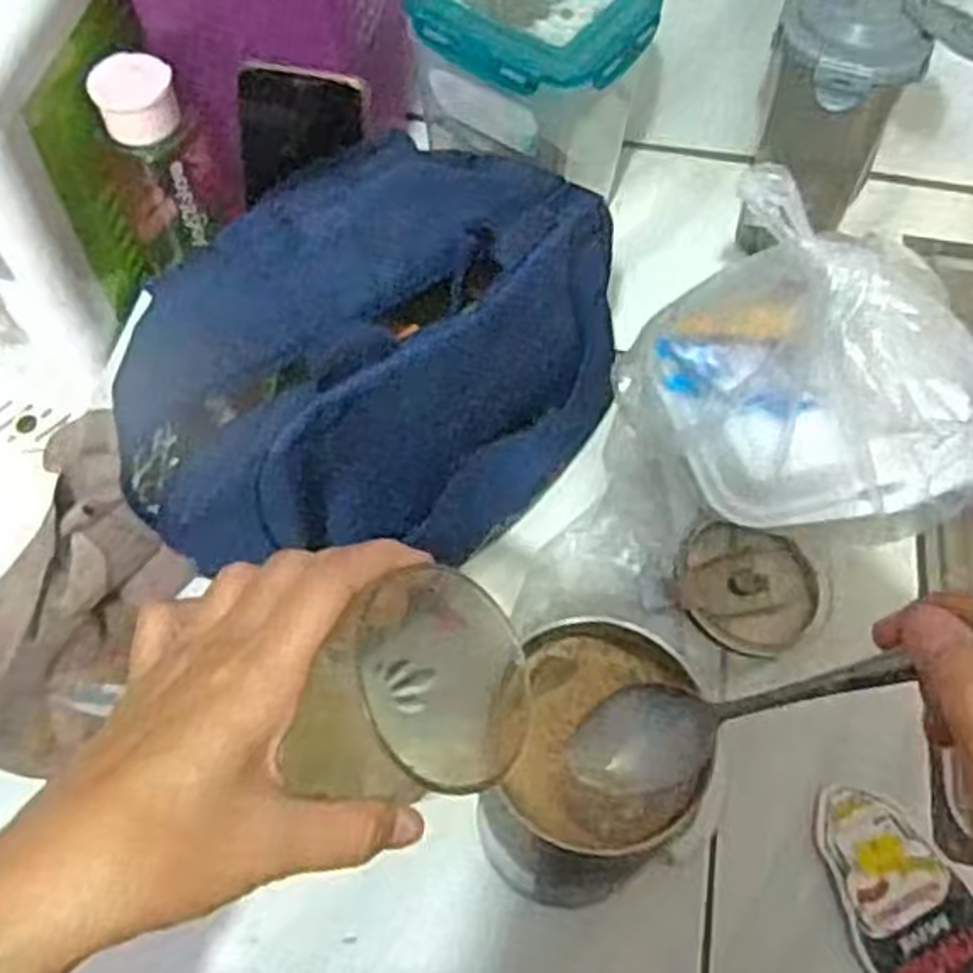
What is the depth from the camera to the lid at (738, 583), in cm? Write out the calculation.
Edges: (672, 591), (820, 591)
True size parallel to the image plane ≈ 8.1 cm
Apparent size = 820 - 672 = 148 px
Focal length ≈ 1030 px
Distance = focal length · true size / apparent size = 1030 · 8.1 / 148 = 56.4 cm
